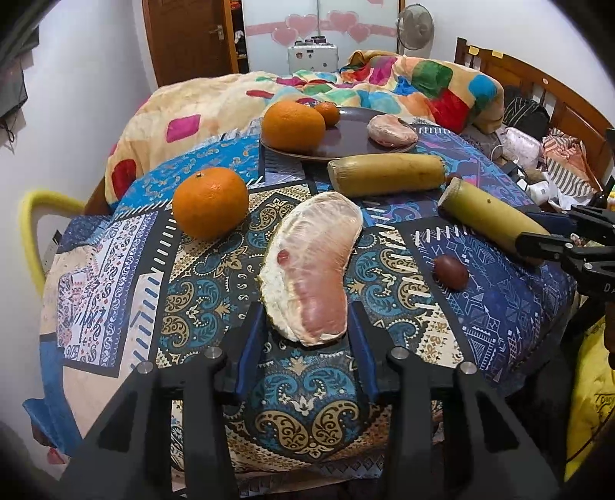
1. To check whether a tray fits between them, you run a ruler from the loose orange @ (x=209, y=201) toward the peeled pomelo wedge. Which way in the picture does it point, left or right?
Right
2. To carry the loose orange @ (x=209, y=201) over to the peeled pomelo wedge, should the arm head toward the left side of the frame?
No
